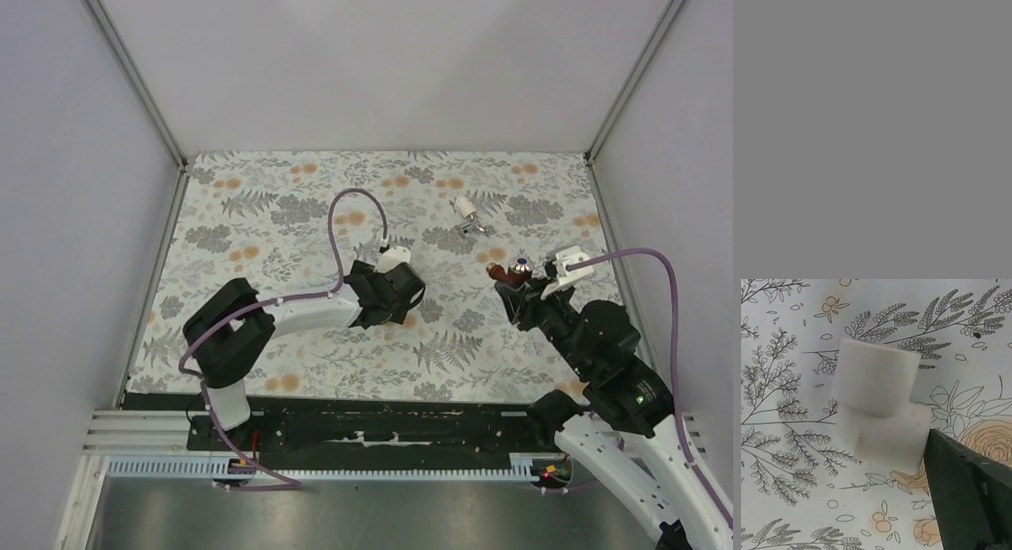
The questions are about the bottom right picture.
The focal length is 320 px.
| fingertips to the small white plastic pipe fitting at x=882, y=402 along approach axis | 0.8 cm. |
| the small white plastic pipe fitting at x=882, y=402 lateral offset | 2.3 cm to the right. |
